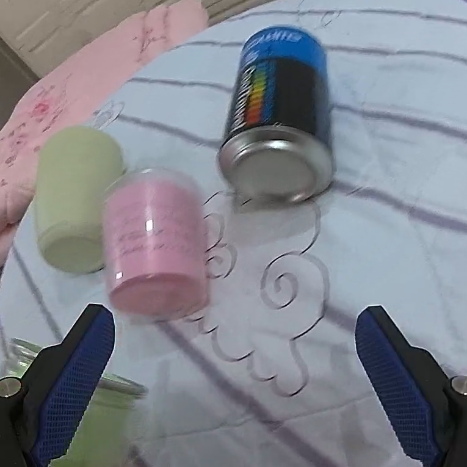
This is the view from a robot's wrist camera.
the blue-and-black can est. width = 0.059 metres.
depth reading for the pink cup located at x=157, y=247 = 0.186 metres.
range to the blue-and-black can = 0.185 metres.
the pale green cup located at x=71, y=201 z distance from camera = 0.250 metres.
